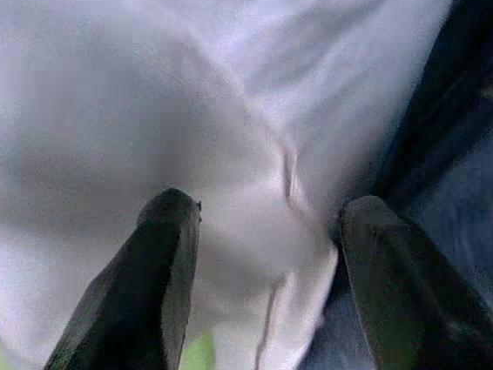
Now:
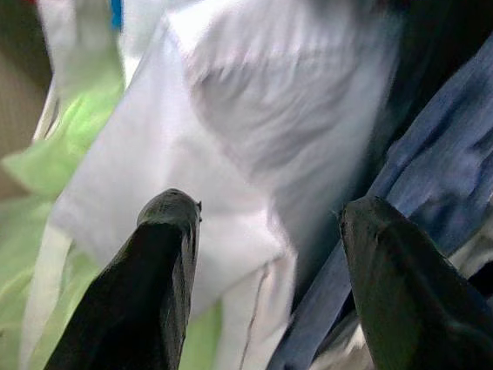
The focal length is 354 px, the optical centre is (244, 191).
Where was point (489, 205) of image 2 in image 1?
out of view
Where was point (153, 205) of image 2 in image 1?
on the gripper
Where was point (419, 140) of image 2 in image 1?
moved
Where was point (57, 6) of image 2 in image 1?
out of view
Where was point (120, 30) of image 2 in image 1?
out of view
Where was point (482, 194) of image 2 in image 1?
out of view
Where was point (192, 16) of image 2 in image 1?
out of view
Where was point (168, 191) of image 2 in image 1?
on the gripper
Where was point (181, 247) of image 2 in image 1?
on the gripper
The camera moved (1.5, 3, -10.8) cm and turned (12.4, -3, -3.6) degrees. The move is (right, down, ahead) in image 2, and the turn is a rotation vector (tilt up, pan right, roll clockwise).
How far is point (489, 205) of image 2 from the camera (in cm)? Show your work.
In image 1: out of view, so can't triangulate
Depth ≈ 17.1 cm
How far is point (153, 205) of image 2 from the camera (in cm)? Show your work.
In image 1: it moves with the camera, so can't triangulate
Depth ≈ 9.0 cm
